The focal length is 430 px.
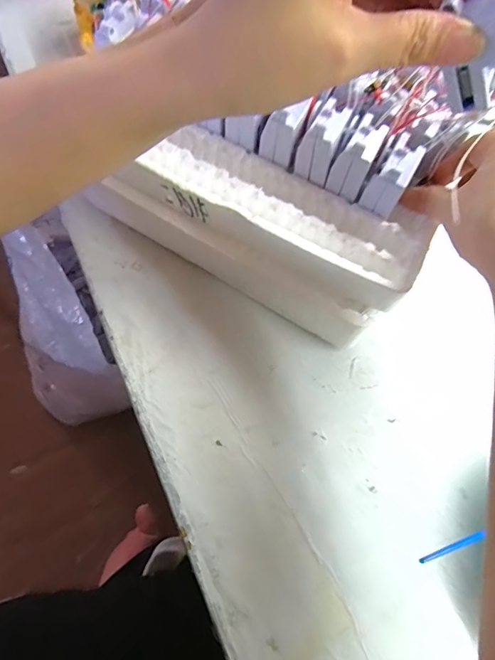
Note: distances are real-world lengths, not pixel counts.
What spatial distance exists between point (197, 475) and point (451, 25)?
0.870 feet

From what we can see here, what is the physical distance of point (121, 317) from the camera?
317 mm

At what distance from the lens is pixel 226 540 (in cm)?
26.1

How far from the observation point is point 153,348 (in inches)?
12.14

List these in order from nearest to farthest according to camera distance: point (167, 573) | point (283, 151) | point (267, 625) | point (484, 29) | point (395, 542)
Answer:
point (484, 29)
point (267, 625)
point (395, 542)
point (283, 151)
point (167, 573)

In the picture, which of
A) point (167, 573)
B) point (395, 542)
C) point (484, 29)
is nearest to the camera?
point (484, 29)

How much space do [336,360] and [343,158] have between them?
0.459 ft

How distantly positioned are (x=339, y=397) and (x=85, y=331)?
1.137ft

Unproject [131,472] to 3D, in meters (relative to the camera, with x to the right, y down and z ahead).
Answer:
(-0.263, 0.323, 0.974)

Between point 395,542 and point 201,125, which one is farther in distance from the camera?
point 201,125

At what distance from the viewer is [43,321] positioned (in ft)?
2.128

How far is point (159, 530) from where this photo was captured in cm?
48.3

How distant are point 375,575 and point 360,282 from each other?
17.9 centimetres

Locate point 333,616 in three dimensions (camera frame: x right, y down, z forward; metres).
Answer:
(0.051, 0.167, 0.251)

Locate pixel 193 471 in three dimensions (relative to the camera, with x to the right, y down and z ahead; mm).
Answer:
(-35, 91, 277)

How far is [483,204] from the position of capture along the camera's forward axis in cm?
21.5

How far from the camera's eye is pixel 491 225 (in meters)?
0.206

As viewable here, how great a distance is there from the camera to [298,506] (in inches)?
10.76

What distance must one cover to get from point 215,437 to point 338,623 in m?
0.129

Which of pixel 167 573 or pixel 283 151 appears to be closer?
pixel 283 151

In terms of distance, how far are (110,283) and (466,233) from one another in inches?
9.54

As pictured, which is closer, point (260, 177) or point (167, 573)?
point (260, 177)

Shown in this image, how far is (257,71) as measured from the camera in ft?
0.570
